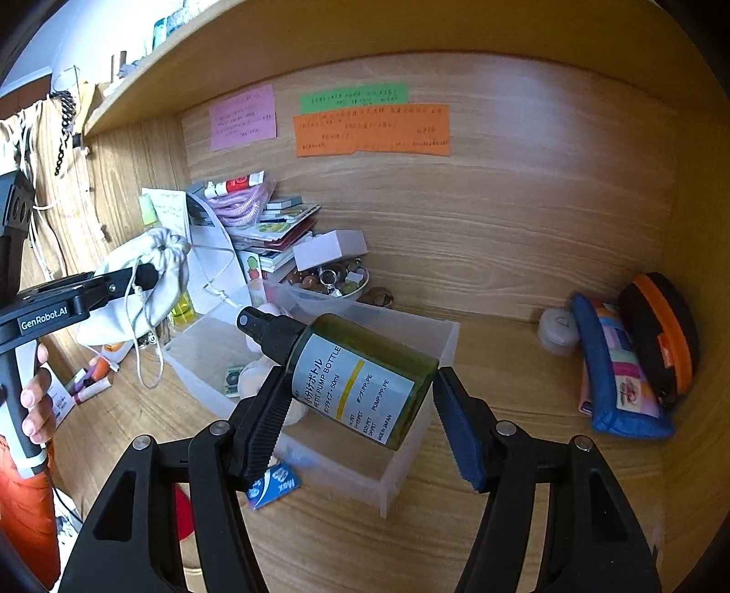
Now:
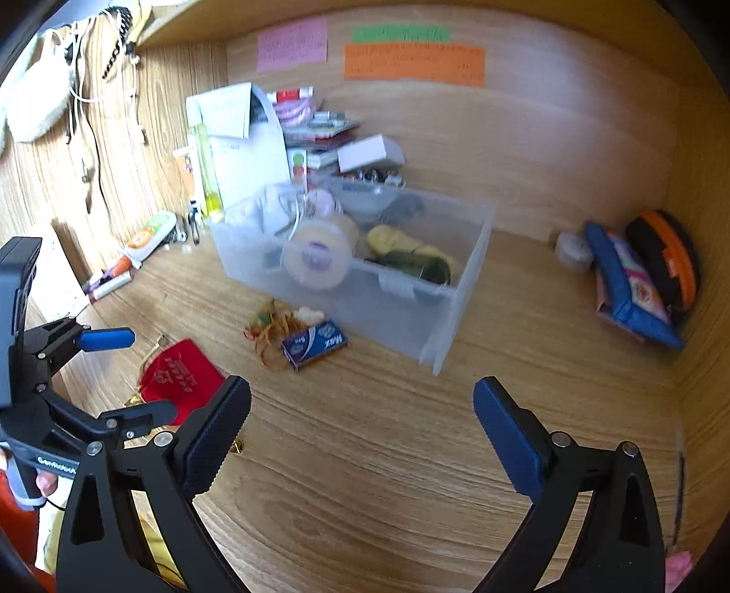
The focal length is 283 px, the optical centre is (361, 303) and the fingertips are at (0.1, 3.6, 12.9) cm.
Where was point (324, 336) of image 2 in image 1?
[278, 480]
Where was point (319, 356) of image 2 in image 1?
[274, 499]
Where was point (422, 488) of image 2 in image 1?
out of view
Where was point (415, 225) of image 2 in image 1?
[374, 342]
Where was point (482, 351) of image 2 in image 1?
[436, 488]
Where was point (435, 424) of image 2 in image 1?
[379, 564]
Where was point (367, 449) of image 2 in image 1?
[318, 583]
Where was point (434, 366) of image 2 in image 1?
[382, 508]
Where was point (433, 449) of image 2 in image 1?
[376, 585]
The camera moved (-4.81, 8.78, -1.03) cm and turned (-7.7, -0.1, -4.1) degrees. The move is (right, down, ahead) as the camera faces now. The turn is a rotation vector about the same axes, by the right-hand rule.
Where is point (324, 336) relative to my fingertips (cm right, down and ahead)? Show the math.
Same point in image 1: (278, 480)
Lens distortion: too large to triangulate
Depth by eye ≈ 22.1 cm
Right of the camera = (x - centre x) · depth / focal length = (324 - 361) · 22.1 / 283 = -2.9 cm
Down from the camera = (y - centre y) · depth / focal length = (336 - 303) · 22.1 / 283 = 2.6 cm
Offset = (right, down, depth) - fingertips = (-2.9, 2.6, 22.1) - (0.1, 3.6, 12.9) = (-3.0, -1.0, 9.2) cm
Would the fingertips close on that exact spot? no
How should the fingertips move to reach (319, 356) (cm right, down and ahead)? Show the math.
Same point in image 1: (274, 499)
Lens distortion: too large to triangulate
Depth by eye ≈ 21.0 cm
Right of the camera = (x - centre x) · depth / focal length = (319 - 361) · 21.0 / 283 = -3.1 cm
Down from the camera = (y - centre y) · depth / focal length = (356 - 303) · 21.0 / 283 = 3.9 cm
Offset = (right, down, depth) - fingertips = (-3.1, 3.9, 21.0) - (0.1, 3.6, 12.9) = (-3.2, 0.3, 8.1) cm
Would the fingertips close on that exact spot? no
